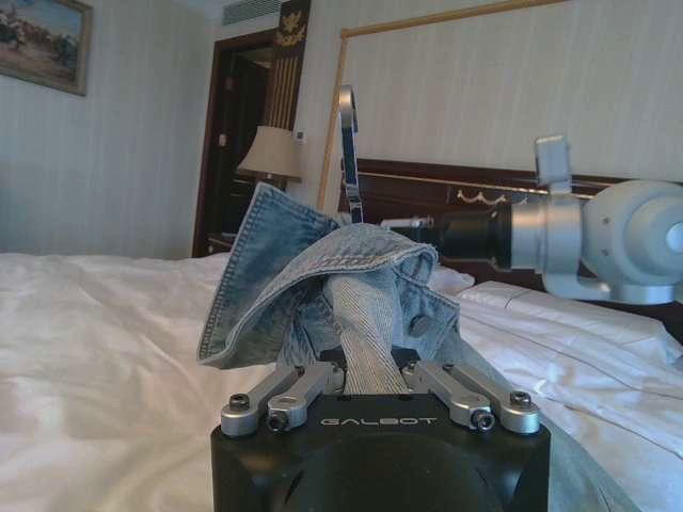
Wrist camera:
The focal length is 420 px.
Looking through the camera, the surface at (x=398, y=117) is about 2.40 metres away.
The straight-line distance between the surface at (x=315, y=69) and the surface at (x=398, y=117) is 0.79 metres.
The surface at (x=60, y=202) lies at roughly 2.98 metres from the camera.
